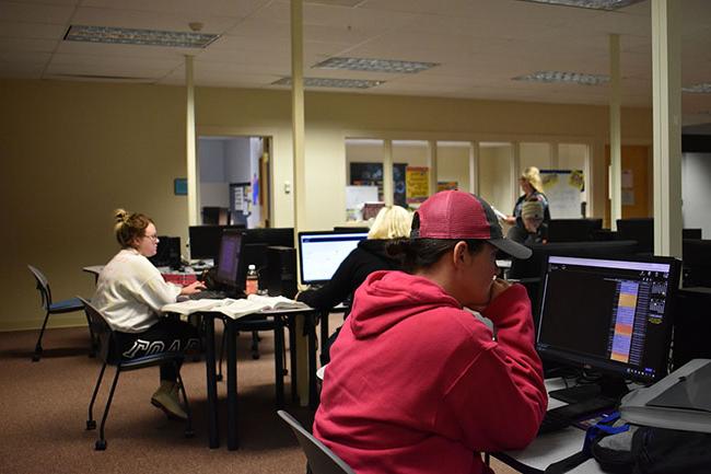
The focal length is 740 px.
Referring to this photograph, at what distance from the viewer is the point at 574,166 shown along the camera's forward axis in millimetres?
14516

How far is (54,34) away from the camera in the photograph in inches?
262

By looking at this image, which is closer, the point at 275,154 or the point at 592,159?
the point at 275,154

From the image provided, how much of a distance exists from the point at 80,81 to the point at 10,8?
131 inches

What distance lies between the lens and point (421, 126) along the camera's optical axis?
10805 mm

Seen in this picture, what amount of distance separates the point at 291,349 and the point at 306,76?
15.4 feet

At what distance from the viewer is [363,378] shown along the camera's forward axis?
1.66 meters

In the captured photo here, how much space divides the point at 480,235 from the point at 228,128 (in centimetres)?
828

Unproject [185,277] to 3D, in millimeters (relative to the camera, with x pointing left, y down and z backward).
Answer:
(1468, 349, -6430)

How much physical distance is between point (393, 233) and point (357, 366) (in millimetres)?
2823

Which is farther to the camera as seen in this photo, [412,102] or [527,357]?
[412,102]

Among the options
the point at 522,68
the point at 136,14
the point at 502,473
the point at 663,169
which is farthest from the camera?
the point at 522,68

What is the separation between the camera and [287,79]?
29.9ft

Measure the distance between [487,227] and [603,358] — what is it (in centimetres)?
67

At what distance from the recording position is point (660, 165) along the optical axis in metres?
2.93

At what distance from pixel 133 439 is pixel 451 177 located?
11.7m

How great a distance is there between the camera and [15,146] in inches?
347

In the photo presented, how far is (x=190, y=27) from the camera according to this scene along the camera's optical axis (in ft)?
21.1

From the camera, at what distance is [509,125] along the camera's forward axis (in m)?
11.4

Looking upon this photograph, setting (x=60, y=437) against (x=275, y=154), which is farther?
(x=275, y=154)

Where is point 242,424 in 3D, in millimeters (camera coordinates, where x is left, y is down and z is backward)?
(715, 1181, -4703)

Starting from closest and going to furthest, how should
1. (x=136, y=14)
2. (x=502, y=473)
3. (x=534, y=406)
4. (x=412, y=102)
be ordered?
(x=534, y=406), (x=502, y=473), (x=136, y=14), (x=412, y=102)

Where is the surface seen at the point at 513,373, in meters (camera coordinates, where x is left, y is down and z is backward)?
(-0.37, 0.32, -1.76)
